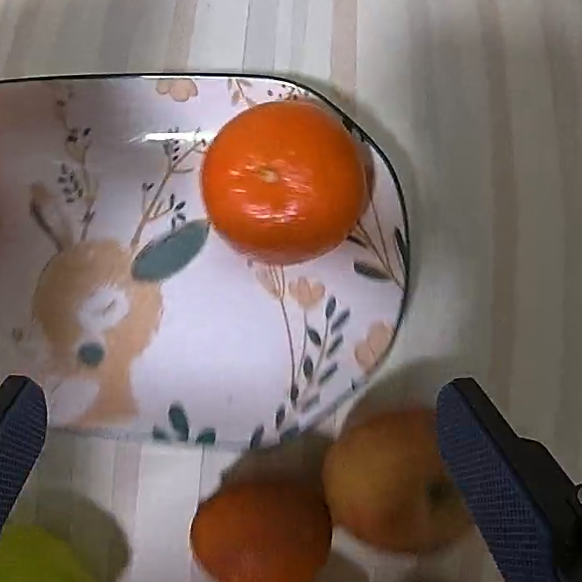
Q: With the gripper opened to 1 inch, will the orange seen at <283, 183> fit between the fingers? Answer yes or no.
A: No
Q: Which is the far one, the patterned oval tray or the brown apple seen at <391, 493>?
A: patterned oval tray
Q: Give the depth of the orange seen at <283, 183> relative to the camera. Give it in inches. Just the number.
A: 7.5
